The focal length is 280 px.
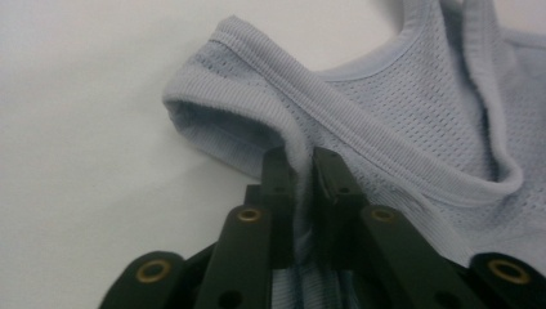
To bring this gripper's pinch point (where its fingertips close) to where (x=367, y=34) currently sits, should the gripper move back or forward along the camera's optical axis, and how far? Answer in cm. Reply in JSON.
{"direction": "forward", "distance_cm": 5.1}

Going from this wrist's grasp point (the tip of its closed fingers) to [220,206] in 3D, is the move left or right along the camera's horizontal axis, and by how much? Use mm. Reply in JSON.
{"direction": "left", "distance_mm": 29}

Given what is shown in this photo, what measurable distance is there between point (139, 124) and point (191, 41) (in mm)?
49

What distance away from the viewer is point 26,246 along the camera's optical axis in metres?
0.09

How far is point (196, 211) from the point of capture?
0.10 m

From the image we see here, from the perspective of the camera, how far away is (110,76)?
0.12m

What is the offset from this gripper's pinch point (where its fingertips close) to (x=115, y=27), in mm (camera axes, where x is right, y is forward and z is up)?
(-81, 11, 65)

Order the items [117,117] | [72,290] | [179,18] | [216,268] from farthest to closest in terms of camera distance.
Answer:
1. [179,18]
2. [117,117]
3. [72,290]
4. [216,268]

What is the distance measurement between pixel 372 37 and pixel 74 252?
0.578 ft

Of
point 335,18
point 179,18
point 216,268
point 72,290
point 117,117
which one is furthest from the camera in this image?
point 335,18

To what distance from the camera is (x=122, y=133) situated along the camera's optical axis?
0.350 feet

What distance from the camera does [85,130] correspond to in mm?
104

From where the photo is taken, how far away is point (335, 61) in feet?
0.48

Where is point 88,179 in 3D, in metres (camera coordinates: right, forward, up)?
(-0.065, 0.097, -0.009)

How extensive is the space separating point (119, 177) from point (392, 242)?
0.09 meters

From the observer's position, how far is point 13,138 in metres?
0.10

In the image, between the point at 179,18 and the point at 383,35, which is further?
the point at 383,35

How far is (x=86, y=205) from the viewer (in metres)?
0.09

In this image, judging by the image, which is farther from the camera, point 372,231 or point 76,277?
point 76,277

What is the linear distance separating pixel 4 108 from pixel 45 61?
0.02m

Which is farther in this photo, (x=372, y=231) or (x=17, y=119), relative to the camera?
(x=17, y=119)

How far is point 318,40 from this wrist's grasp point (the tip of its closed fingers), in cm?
8.2

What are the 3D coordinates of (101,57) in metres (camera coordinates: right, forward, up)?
(-0.073, 0.117, 0.041)

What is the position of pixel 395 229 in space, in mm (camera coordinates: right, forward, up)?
(28, 65, -17)

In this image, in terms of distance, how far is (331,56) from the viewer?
0.15 meters

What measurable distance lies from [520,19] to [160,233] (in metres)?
0.28
